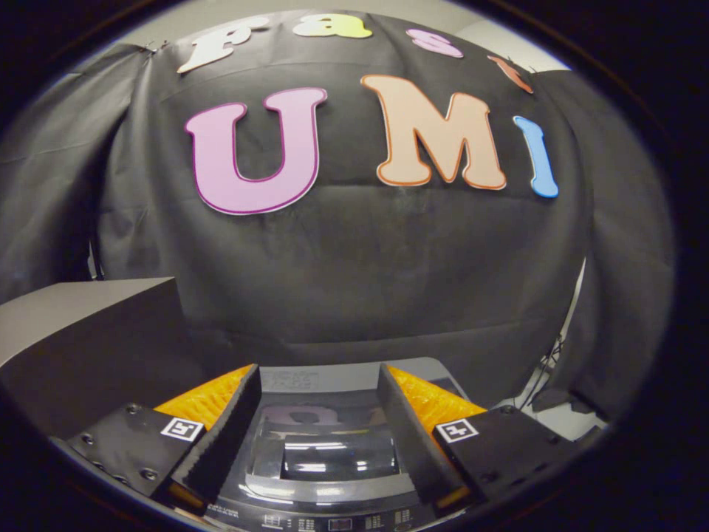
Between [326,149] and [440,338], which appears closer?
[326,149]

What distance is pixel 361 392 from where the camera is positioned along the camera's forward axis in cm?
30.6

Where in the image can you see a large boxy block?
[93,347]

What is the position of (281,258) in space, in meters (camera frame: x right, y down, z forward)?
(-0.141, -0.016, 0.455)

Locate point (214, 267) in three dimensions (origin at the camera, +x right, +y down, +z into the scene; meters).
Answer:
(-0.296, 0.002, 0.454)

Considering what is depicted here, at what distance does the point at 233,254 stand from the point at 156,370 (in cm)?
32.1

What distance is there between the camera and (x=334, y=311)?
0.489 meters

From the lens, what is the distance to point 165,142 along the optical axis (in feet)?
1.134

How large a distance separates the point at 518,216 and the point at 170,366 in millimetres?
734

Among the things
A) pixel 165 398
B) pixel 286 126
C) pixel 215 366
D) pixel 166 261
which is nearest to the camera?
pixel 165 398

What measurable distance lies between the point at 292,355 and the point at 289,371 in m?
0.166

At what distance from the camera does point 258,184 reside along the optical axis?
1.331ft

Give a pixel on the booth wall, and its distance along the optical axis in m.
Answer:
(366, 281), 0.477 m

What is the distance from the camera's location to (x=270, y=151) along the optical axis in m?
0.388

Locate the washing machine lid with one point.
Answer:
(333,451)

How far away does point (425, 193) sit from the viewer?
0.437 meters

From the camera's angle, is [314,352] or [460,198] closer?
[460,198]

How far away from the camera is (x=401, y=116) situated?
364mm

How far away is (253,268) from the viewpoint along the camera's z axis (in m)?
0.459

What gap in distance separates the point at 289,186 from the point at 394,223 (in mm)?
209

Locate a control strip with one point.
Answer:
(329, 523)
